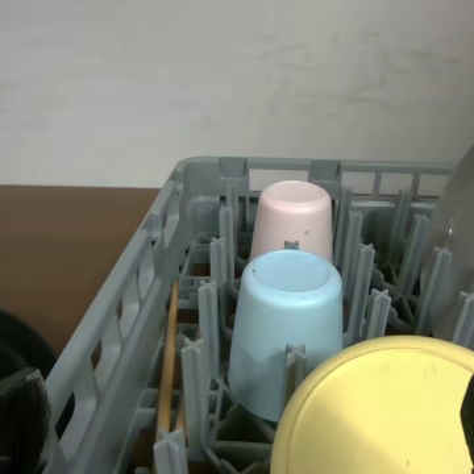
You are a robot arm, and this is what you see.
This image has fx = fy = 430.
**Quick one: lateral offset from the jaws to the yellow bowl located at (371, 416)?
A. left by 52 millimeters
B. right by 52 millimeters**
B

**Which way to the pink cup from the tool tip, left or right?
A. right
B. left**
A

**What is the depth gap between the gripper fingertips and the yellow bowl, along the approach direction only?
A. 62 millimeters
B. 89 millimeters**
A

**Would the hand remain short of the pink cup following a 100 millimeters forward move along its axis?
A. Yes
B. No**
A

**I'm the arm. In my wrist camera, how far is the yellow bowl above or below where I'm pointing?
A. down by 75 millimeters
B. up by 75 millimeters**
A

